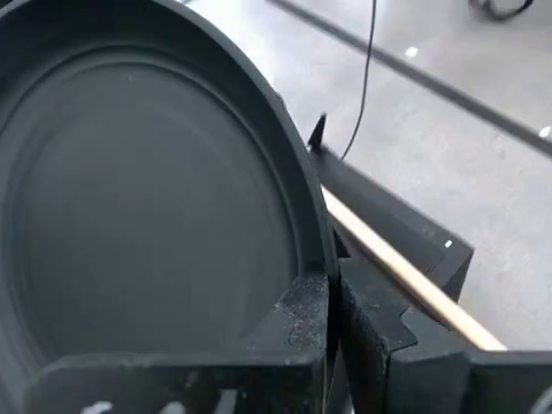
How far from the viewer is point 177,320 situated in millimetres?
135

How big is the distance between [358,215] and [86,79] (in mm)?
759

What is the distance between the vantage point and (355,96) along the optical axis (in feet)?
5.700

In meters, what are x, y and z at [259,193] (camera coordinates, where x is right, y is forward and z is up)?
(-0.005, 0.124, 0.004)

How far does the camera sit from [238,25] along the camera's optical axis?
2227mm

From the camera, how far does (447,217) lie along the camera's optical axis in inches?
52.05

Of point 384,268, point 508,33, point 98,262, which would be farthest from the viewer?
point 508,33

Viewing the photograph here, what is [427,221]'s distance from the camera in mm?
802

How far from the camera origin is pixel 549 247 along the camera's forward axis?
1.185 meters

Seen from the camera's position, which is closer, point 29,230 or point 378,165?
point 29,230

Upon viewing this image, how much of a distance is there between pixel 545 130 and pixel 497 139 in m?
0.192

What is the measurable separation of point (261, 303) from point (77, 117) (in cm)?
9.7

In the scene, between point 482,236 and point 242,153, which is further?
point 482,236

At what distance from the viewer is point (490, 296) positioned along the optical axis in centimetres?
115.3

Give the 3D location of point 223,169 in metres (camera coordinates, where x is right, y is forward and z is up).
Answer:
(-0.017, 0.127, 0.013)

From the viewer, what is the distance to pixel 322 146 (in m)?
0.977

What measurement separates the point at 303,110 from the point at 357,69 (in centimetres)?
36.6

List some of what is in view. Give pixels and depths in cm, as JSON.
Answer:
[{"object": "large black plate", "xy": [106, 197], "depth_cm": 14.2}]
